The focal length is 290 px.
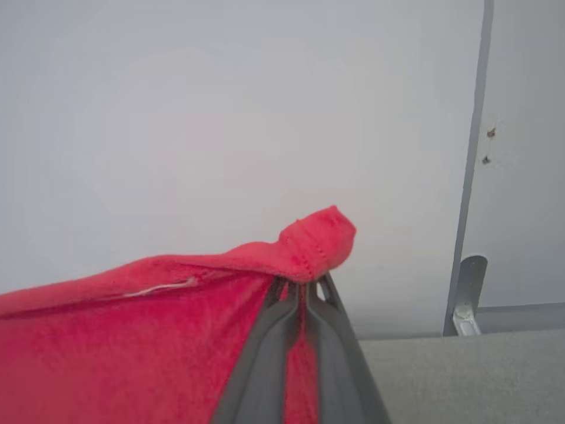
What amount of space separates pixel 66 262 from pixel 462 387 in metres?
0.593

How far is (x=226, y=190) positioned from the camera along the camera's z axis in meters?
0.399

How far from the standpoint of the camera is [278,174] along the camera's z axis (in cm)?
37.2

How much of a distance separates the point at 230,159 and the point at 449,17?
0.962 feet

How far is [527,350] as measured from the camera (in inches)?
10.21

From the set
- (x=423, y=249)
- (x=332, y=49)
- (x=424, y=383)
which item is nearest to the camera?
(x=424, y=383)

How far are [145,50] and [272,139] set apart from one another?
17.6cm

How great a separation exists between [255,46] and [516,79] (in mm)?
311

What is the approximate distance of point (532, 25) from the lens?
0.995ft

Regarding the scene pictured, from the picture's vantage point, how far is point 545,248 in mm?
439

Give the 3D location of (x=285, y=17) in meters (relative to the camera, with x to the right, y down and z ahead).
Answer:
(0.003, -0.210, 0.313)

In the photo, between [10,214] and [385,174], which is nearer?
[385,174]

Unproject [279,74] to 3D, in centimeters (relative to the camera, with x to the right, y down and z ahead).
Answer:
(-0.3, -15.4, 32.8)

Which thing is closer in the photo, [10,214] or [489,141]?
[489,141]

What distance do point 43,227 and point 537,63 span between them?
0.731 m

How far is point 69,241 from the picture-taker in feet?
1.614

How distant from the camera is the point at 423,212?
38.2 centimetres

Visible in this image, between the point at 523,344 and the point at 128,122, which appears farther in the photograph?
the point at 128,122

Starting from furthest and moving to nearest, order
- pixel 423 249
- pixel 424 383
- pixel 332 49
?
pixel 423 249
pixel 332 49
pixel 424 383

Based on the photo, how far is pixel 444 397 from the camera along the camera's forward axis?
0.245 metres

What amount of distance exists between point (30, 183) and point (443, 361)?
57.9cm

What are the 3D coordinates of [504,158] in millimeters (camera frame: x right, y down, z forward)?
(297, -71, 370)

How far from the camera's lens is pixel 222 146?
363mm
